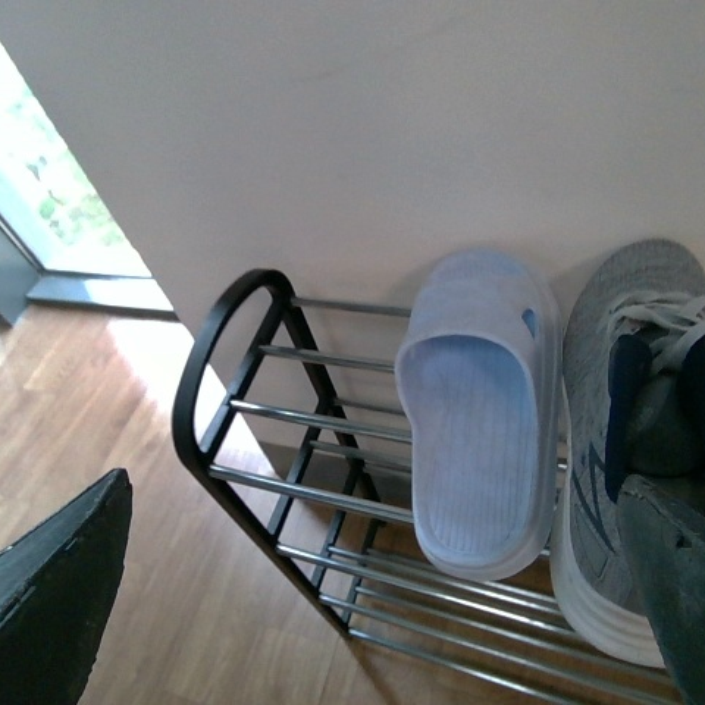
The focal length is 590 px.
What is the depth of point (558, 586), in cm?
31.3
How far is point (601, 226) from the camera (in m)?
0.393
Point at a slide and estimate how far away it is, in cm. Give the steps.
Location: (481, 428)
Opposite edges: (406, 412), (557, 416)
Apparent span = √((557 - 406)² + (416 - 412)²) = 151 px
Real span ≈ 9.5 cm
Depth = focal length · real span / apparent span = 590 · 9.5 / 151 = 37.1 cm
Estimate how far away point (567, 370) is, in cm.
36.9
